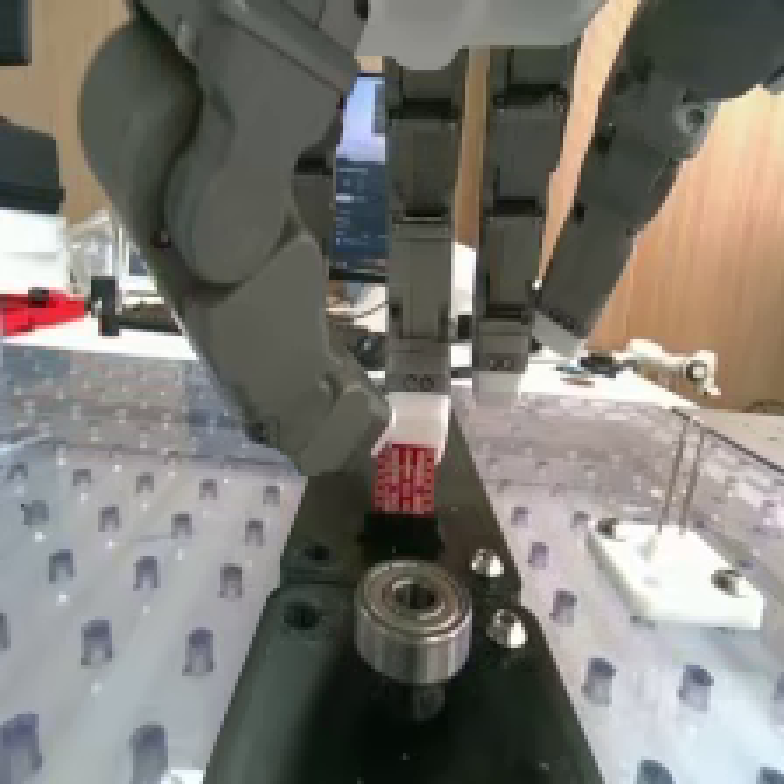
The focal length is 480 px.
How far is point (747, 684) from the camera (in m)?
0.122
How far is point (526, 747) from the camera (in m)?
0.088
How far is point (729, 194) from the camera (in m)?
2.582
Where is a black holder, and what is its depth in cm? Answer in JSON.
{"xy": [397, 540], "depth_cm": 14.9}
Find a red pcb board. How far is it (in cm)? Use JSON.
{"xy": [404, 481], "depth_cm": 15.5}
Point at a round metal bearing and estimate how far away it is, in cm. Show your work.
Position in the image: (414, 621)
Opposite edges: (355, 624), (470, 624)
Apparent size = 470 - 355 = 115 px
True size ≈ 2.2 cm
Distance from the camera = focal length × true size / apparent size = 480 × 2.2 / 115 = 9.2 cm
